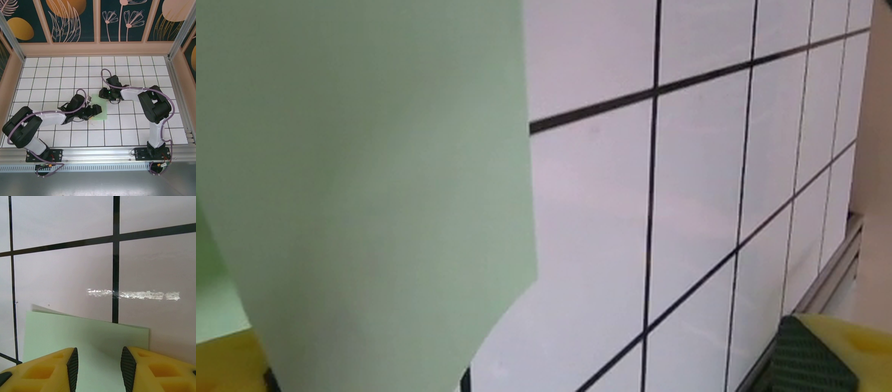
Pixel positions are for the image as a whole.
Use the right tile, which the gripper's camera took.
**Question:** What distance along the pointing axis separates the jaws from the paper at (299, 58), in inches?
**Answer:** Approximately 1.4 inches

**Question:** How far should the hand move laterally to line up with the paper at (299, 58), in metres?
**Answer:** 0.049 metres left

